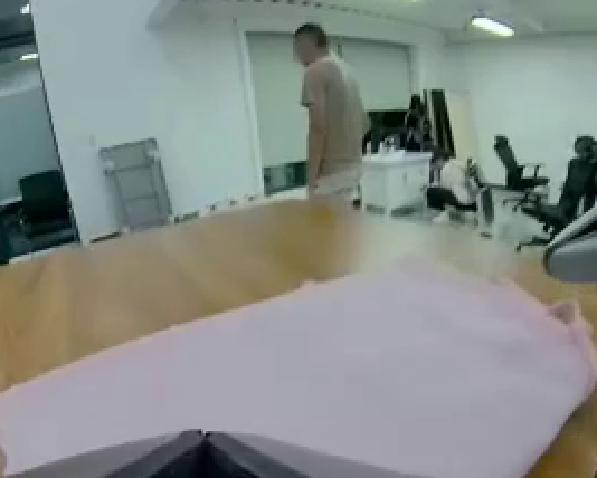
Say the depth of point (385, 43). (Unit: feet)

17.9 ft

How far back from the lens is point (497, 179)? (Unit: feet)

19.7 ft

Under 17 ft from the camera, point (226, 157)? Reply YES or NO.

YES

Can you measure point (320, 349) to point (497, 179)? (Unit: feet)

22.3 ft

Point (63, 79) or point (215, 39), which one's closer?

point (63, 79)

